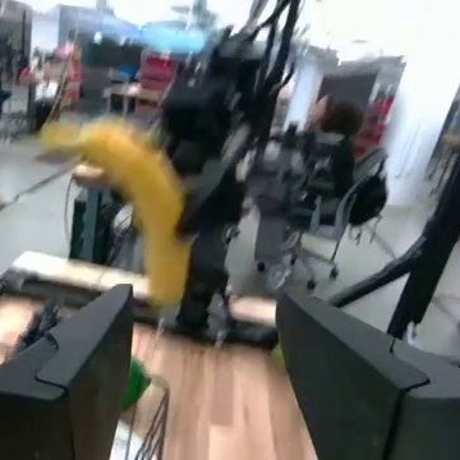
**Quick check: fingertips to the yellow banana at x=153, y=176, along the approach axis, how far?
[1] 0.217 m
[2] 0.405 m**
[1] 0.217 m

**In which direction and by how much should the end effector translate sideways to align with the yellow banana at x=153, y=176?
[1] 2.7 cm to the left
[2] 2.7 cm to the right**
[1] 2.7 cm to the left

